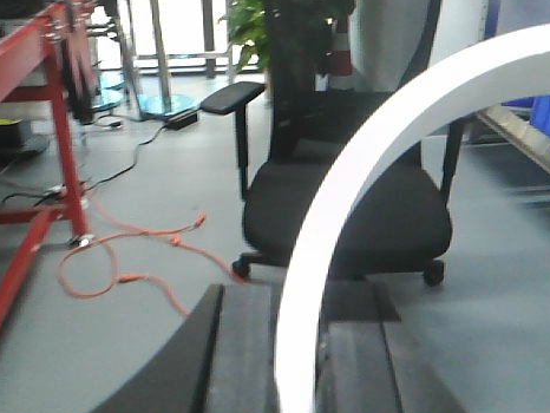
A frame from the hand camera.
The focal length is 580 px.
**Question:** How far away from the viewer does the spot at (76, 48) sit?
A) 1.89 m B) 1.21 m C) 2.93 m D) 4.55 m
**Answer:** A) 1.89 m

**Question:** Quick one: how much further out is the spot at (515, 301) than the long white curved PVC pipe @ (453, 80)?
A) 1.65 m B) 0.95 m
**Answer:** A) 1.65 m

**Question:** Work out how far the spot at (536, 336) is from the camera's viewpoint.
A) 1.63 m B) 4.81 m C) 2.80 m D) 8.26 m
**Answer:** A) 1.63 m

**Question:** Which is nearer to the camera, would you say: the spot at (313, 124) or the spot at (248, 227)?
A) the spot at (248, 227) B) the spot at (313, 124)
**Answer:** A) the spot at (248, 227)

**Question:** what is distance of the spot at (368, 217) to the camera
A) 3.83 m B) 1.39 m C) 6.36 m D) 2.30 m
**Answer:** B) 1.39 m

